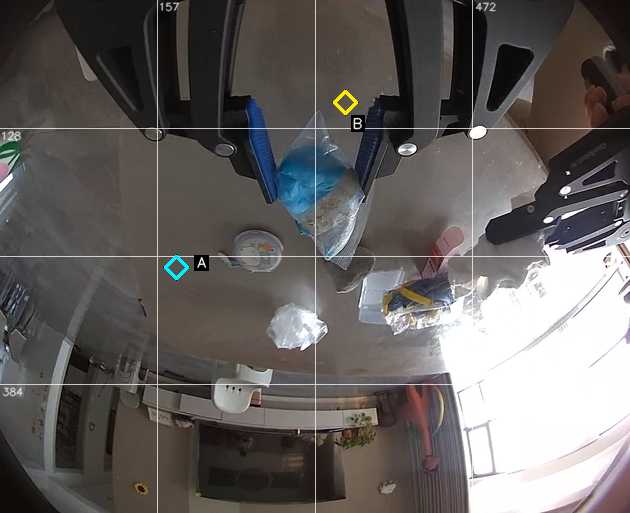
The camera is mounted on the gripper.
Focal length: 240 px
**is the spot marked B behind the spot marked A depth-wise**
no

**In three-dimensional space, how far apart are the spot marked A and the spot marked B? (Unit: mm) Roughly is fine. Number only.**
279

